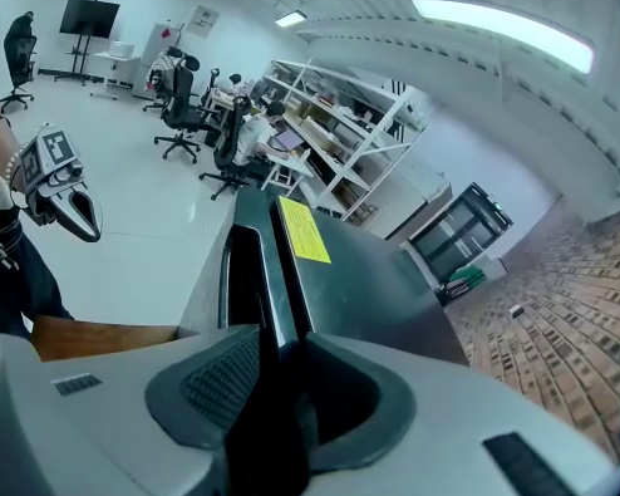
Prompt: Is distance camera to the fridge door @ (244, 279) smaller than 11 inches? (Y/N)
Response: Y

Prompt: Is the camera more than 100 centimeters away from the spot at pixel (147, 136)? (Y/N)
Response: Y

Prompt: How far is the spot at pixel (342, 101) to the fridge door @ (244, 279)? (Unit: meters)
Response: 3.305

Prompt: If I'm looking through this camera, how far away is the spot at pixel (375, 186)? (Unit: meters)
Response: 2.060

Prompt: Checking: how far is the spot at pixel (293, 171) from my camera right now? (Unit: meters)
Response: 2.060

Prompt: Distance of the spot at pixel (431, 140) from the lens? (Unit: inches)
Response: 126.0

